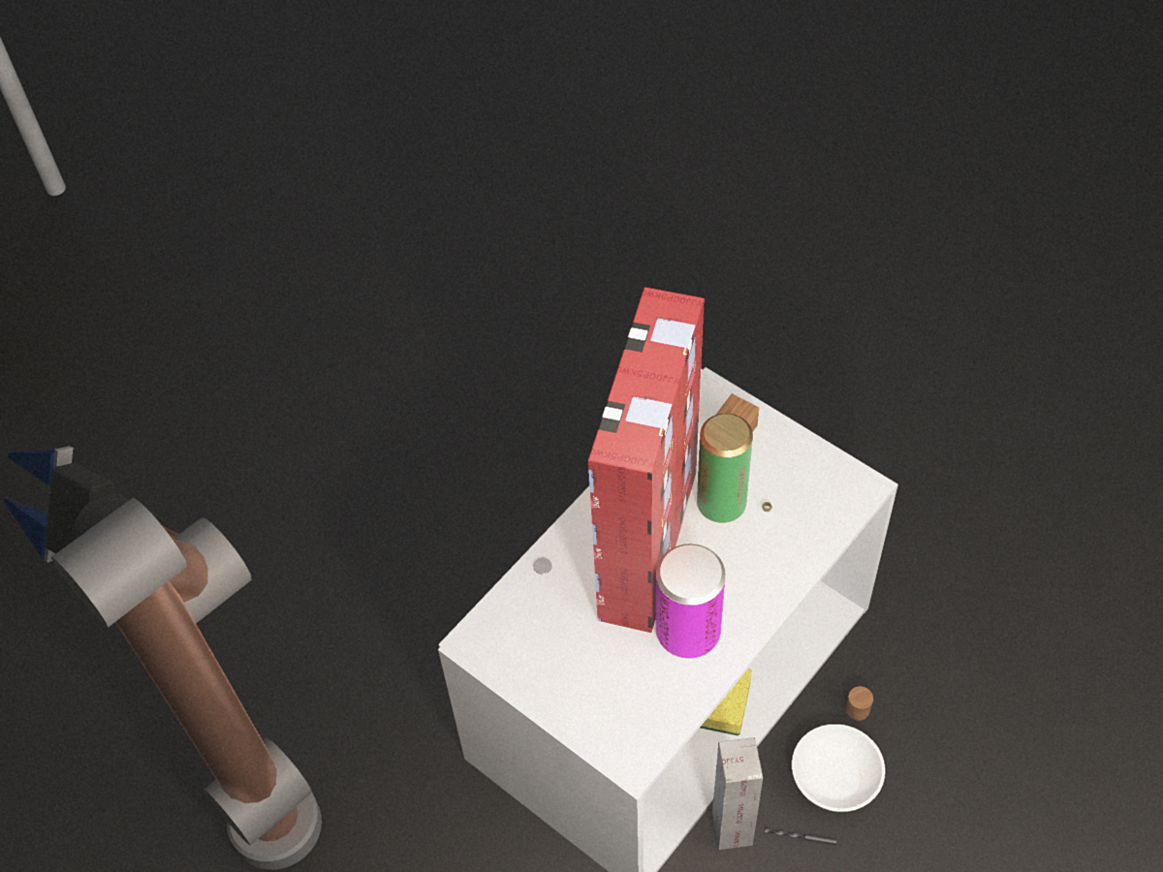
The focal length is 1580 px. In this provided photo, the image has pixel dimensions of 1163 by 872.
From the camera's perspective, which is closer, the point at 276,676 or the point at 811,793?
the point at 811,793

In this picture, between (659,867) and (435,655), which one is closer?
(659,867)

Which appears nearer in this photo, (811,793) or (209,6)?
(811,793)

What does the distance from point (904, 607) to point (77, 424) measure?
1.108m

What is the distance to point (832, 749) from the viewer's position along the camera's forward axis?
1.809m

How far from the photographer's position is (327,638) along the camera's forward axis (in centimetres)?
192.1

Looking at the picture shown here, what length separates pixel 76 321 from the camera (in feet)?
7.278

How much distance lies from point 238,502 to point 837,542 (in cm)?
80.8

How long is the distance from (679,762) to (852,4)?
1.328 m

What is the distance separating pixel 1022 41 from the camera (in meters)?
2.471

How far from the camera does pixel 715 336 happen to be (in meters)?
2.163

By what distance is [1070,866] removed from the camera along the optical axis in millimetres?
1731

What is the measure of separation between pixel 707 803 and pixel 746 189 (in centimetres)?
94.8

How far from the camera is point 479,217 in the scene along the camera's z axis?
2302 mm

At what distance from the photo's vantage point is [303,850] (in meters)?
1.751

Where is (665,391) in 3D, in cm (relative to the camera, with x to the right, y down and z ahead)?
(7.4, -3.9, 140.3)

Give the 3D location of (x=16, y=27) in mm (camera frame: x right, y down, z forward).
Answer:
(-919, -665, 2573)

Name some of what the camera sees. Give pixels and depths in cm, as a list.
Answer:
- coin (542, 566): 164.6 cm
- box (737, 793): 162.2 cm
